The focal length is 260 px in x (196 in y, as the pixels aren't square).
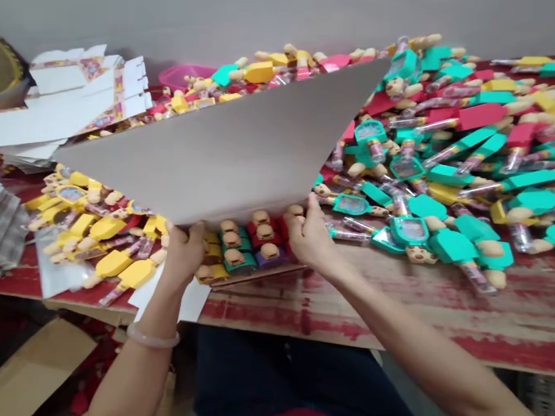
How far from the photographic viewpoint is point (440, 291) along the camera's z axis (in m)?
0.516

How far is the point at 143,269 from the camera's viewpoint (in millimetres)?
497

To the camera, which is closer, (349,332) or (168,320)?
(168,320)

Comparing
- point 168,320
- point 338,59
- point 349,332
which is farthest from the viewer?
point 338,59

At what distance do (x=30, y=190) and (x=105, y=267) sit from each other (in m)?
0.566

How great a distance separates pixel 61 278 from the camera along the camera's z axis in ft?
1.594

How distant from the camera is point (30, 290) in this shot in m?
0.487

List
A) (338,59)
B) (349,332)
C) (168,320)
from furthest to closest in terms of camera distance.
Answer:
(338,59), (349,332), (168,320)

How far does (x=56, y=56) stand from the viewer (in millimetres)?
784

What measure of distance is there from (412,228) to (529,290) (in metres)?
0.221

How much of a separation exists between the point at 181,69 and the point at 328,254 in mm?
1113

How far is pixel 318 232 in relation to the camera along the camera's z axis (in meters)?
0.367

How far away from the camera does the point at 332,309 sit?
18.95 inches

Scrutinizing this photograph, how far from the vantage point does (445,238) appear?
52.5 cm

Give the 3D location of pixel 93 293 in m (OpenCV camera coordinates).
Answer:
(-0.390, 0.243, 0.478)

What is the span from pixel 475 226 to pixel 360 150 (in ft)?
0.925

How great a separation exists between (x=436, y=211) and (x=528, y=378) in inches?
35.50

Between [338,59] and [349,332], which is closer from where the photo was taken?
[349,332]

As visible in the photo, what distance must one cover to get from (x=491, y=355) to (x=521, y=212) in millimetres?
311

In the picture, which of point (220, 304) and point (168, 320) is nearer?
point (168, 320)

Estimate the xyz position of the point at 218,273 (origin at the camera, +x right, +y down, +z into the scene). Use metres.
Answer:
(-0.092, 0.134, 0.383)

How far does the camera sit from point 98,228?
504mm

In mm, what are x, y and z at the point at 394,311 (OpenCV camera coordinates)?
(128, 156, 317)
